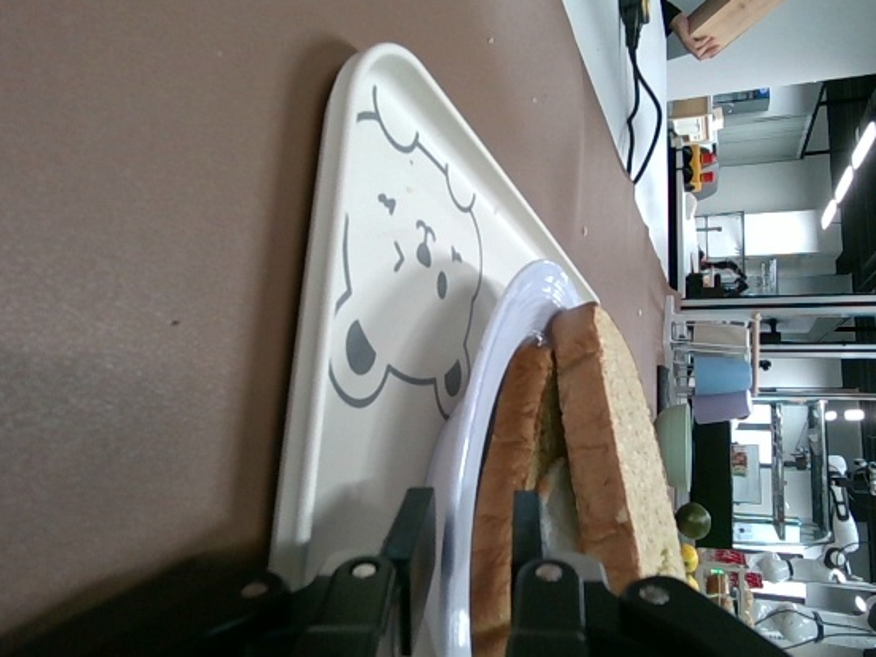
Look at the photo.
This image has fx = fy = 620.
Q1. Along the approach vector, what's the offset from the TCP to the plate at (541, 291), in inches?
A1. 3.8 in

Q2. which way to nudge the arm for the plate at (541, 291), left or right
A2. right

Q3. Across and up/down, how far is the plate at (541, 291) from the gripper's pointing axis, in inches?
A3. right 0.9 in; up 2.5 in

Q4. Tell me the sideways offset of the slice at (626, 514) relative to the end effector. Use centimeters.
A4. right 4.9 cm

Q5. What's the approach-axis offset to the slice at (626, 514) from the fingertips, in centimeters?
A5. 4.8 cm

